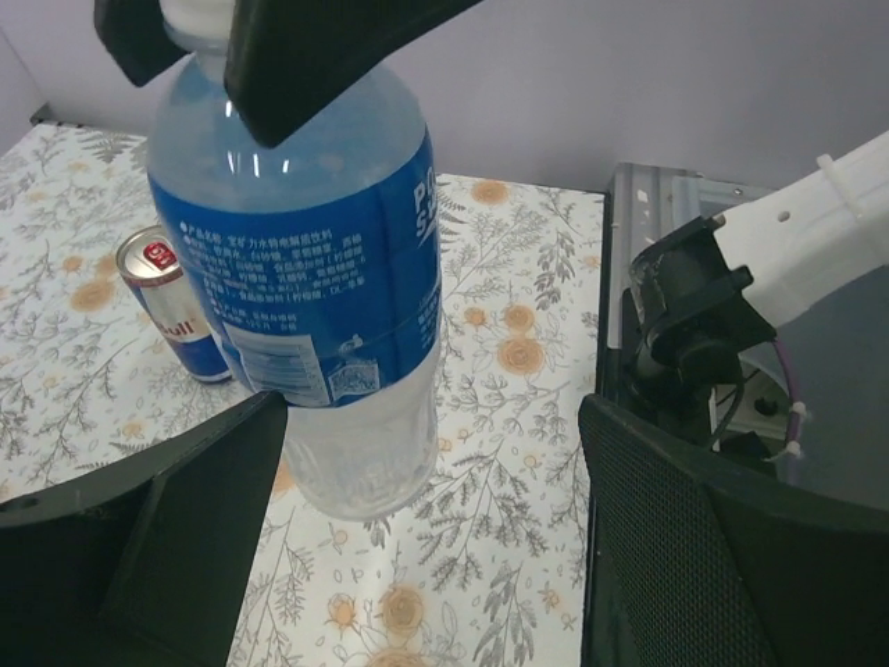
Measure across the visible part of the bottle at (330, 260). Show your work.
Real size ≈ 5.6 cm
Opposite edges: (181, 260), (438, 260)
Size in pixels = 438 − 181 = 257 px
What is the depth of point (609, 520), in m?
0.122
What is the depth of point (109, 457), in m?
0.414
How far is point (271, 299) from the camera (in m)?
0.109
